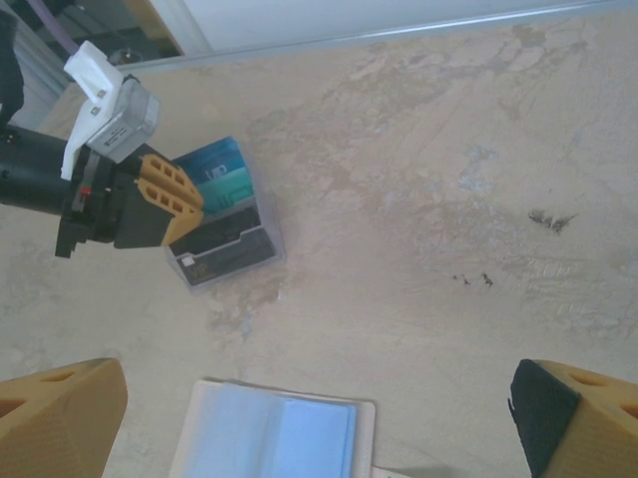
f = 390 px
How far is the point at (165,73) from where the picture was taken? (Unit: mm) Number only.
Answer:
654
How far is the holder near (274,438) from me, looking through this camera? (Unit: mm) Number only.
Answer:
305
Depth check: is the point at (589,387) in front of the point at (36,280) from the camera's point of view?
Answer:
Yes
Which is closer to where the photo was taken from, the point at (515,366) or the point at (512,57)?
Answer:
point at (515,366)
Distance between the holder near (274,438) and the point at (515,366) please
(Unit: mm) Number only.
Answer:
189
In this picture, how far from the camera is the point at (437,315)? (Unit: mm) Number only.
Answer:
318
Depth of the point at (153,108) from the viewer? (Unit: mm) Number only.
Answer:
262
